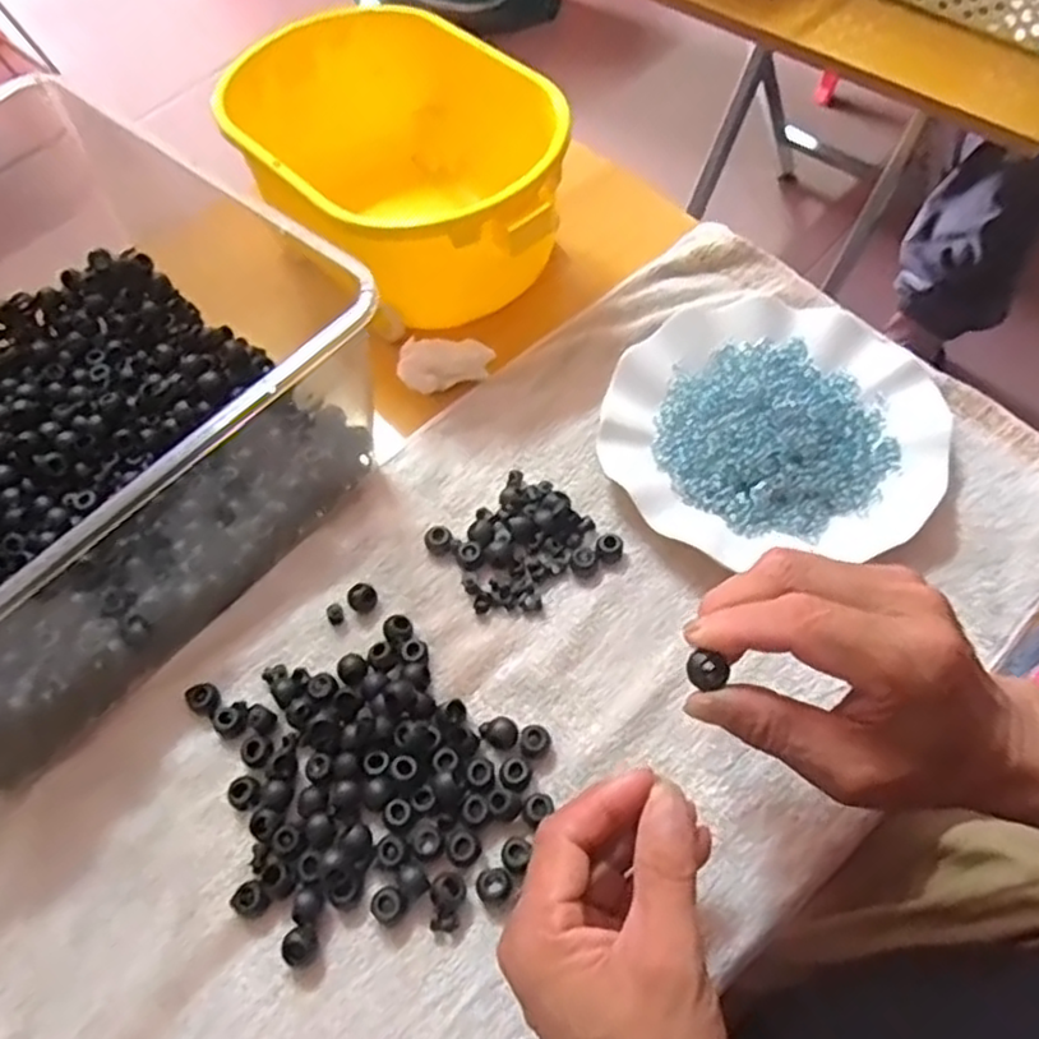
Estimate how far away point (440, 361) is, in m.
0.499
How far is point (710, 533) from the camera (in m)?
0.450
